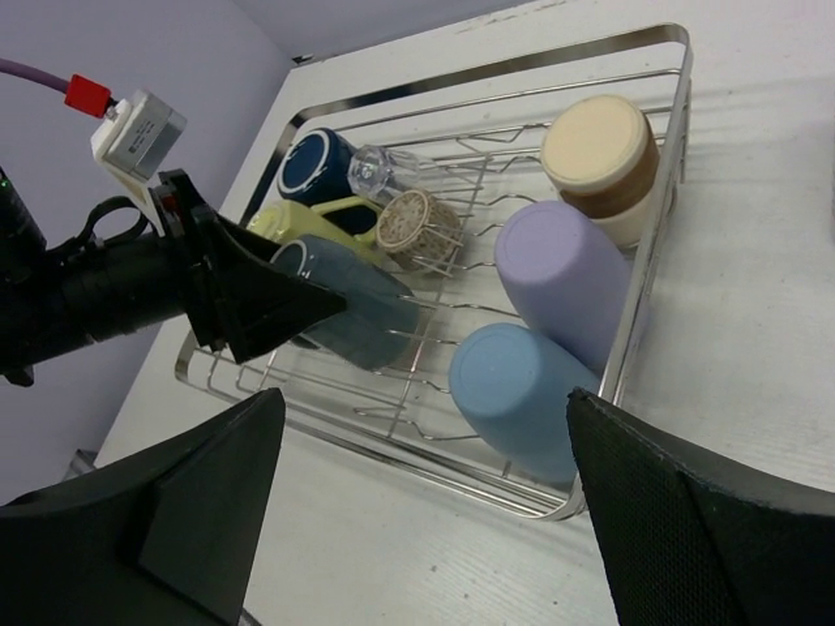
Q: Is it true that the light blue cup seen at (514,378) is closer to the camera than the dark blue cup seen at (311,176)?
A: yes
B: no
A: A
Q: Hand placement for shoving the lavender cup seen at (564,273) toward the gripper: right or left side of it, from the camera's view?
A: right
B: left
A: A
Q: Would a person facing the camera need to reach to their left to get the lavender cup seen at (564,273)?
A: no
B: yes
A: B
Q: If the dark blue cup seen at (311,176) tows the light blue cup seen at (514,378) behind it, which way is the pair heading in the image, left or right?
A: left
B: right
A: A
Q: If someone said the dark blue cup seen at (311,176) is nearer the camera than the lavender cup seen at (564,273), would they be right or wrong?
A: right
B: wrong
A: B
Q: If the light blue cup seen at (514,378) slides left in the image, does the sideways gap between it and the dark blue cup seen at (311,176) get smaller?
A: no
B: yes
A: B
